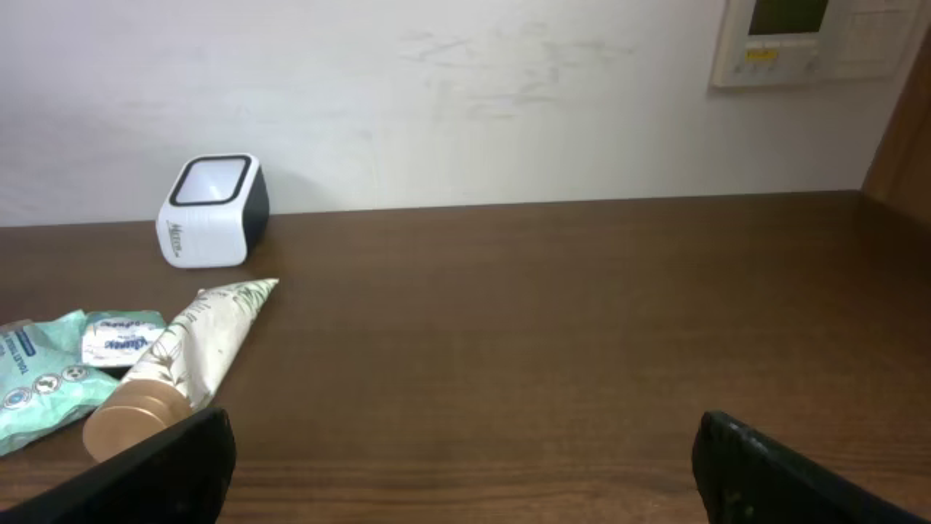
Input: Suppose the photo fades out column by column, beginning on the right. Is the white Pantene tube gone before the middle of the picture?
Output: no
Input: To remove the white Pantene tube from the shot by discarding one half, left or right, which half goes?
Output: left
Input: When adding a border on one side to centre the teal packet at pixel (53, 390), which side gets the border, left or right?
Output: left
